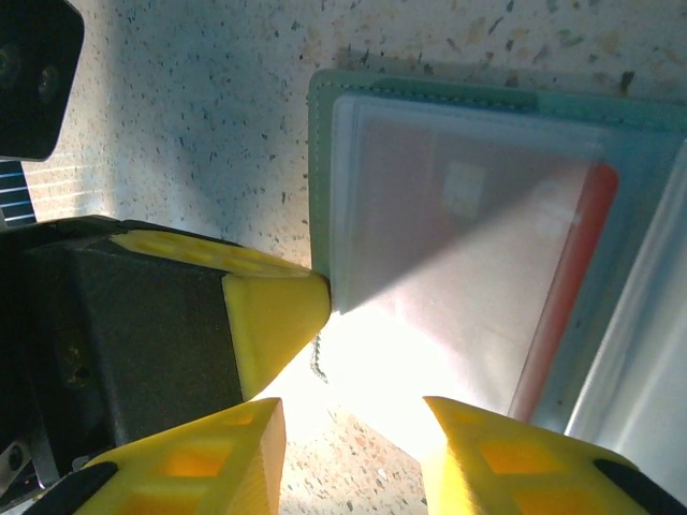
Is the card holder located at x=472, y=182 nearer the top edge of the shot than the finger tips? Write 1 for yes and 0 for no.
1.
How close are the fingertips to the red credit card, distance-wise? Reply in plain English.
5.5 cm in a straight line.
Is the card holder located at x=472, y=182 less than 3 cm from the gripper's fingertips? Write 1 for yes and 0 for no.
0
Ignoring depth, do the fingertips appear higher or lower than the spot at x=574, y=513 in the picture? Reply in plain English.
In the picture, the fingertips appear higher than the spot at x=574, y=513.
